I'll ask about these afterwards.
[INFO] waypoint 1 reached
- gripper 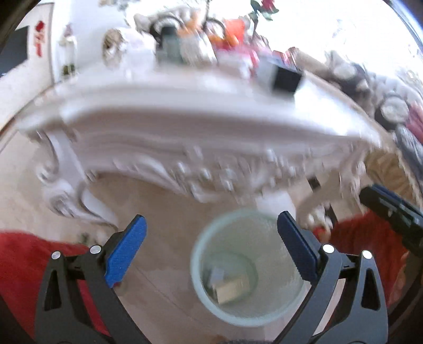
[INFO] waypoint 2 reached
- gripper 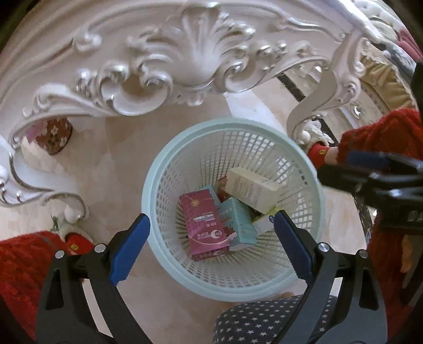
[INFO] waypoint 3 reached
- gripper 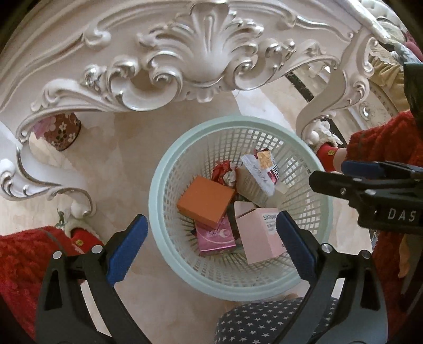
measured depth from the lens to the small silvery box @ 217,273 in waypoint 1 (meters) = 0.411
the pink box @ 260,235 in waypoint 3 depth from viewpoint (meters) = 0.203
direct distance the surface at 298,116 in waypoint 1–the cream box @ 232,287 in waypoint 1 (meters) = 0.424
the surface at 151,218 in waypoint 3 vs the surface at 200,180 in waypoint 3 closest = surface at 151,218 in waypoint 3
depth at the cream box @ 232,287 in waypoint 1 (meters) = 0.355
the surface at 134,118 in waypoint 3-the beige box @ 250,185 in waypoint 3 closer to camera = beige box @ 250,185 in waypoint 3
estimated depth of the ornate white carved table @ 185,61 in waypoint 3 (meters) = 0.132
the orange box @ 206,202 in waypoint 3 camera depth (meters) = 0.251
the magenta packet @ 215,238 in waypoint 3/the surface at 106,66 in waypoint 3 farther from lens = magenta packet @ 215,238 in waypoint 3
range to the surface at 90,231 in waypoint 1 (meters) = 0.373
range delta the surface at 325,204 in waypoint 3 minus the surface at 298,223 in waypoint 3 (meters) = -0.051
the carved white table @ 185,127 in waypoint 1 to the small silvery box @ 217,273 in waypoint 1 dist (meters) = 0.421
